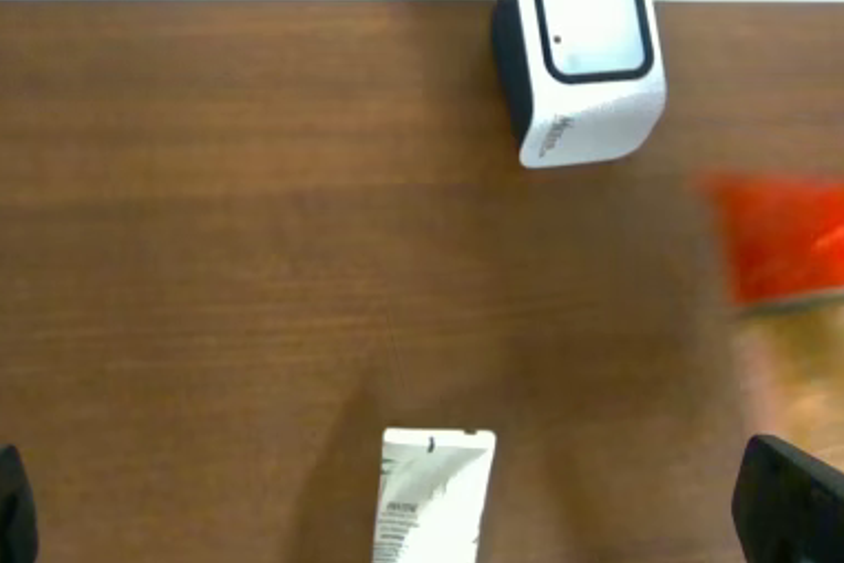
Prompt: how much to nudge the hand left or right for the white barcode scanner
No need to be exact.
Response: 0.11 m right.

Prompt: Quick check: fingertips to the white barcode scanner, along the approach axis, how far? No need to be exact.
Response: 0.39 m.

